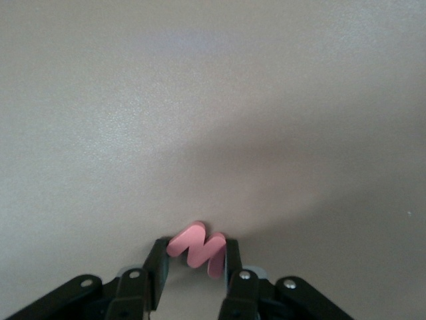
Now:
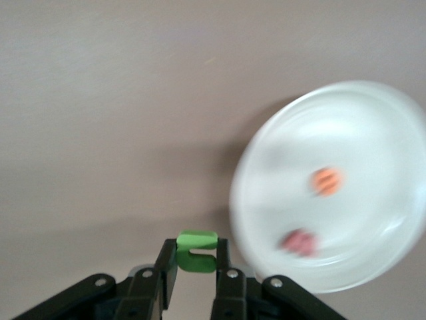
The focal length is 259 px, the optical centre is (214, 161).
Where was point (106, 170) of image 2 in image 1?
[302, 194]
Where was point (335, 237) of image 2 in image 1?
out of view
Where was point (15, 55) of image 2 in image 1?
[144, 83]
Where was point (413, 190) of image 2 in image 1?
out of view
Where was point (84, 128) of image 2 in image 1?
[255, 144]
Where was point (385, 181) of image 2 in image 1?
out of view
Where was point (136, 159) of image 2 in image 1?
[339, 162]
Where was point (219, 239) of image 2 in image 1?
on the gripper
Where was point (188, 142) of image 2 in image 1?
[410, 108]
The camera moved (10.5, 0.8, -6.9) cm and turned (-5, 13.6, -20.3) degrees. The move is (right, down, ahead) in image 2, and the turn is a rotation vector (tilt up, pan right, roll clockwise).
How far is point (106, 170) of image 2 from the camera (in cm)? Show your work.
In image 1: (302, 194)
Lens distortion: small
With the camera's turn undone = (302, 194) rotated by (5, -13.6, 20.3) degrees = (226, 187)
Disparity in x = 226 - 106 = 120 px
Pixels from centre = 226 - 214 = 12 px
Depth = (focal length * move right - pixels from centre * move ahead) / disparity = (259 * 10.5 - 12 * (-6.9)) / 120 = (2719.5 - (-82.8)) / 120 = 2802.3 / 120 = 23.4 cm
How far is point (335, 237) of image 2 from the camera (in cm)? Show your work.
In image 1: out of view, so can't triangulate
Depth by eye: about 27.0 cm
